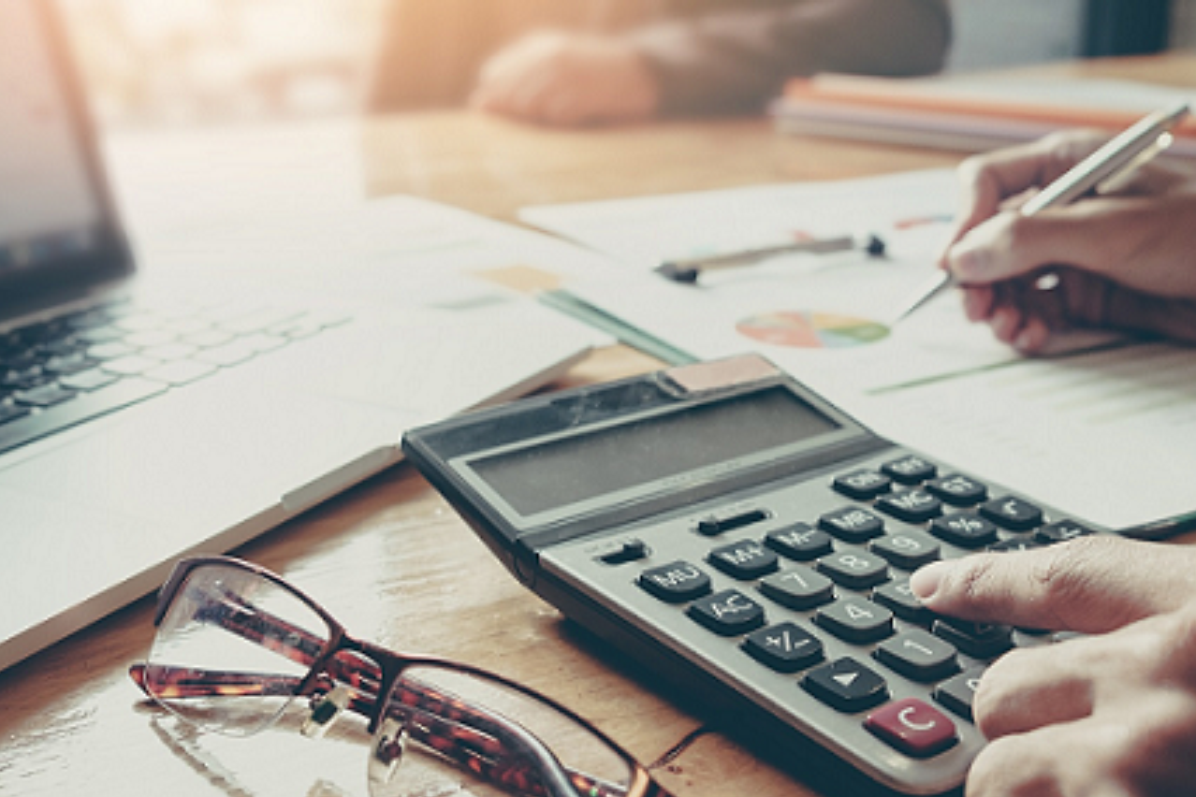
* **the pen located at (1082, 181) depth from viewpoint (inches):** 18
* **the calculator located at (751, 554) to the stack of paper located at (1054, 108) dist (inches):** 18
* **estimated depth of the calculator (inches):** 11
